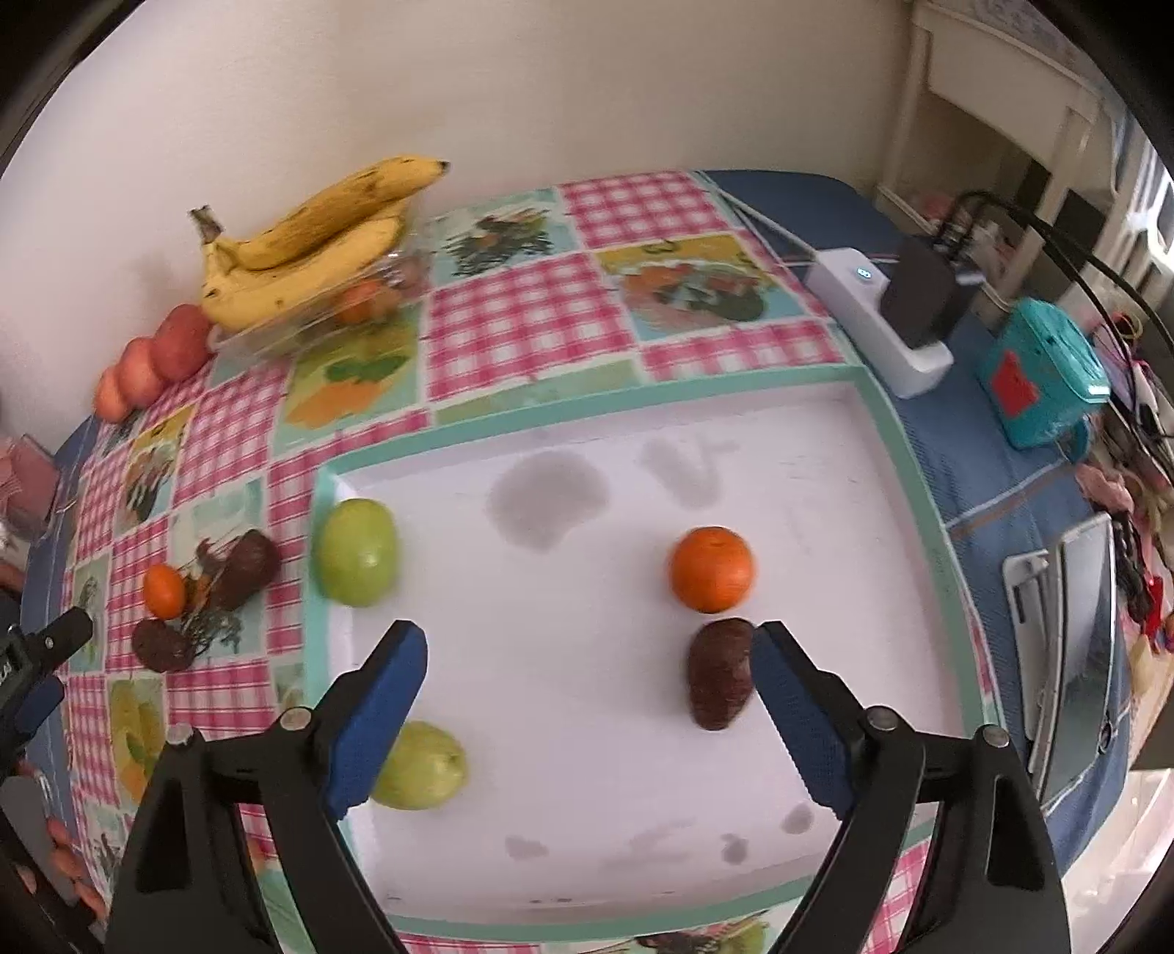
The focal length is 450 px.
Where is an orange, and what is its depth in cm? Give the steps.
Pixel: (711, 564)
Edge pixels: (712, 527), (712, 613)
Size in pixels = 613 - 527 = 86 px
True size: about 3.4 cm
Depth = focal length * true size / size in pixels = 450 * 3.4 / 86 = 17.8 cm
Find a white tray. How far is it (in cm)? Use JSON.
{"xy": [601, 816], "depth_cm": 15.6}
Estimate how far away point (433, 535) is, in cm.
21.2
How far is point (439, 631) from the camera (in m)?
0.193
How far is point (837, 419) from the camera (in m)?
0.214
